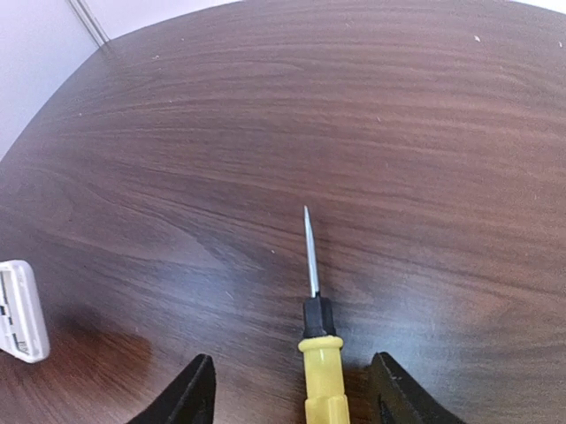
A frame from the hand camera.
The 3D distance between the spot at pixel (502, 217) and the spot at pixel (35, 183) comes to 47 cm.
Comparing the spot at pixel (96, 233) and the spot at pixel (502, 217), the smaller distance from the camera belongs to the spot at pixel (502, 217).
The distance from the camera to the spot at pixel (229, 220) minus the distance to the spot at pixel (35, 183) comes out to -12 cm.
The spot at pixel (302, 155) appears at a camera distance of 19 cm.
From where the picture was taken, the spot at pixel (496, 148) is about 16 cm away.
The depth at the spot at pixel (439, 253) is 14 cm.
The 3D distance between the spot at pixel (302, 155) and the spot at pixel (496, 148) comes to 13 cm.
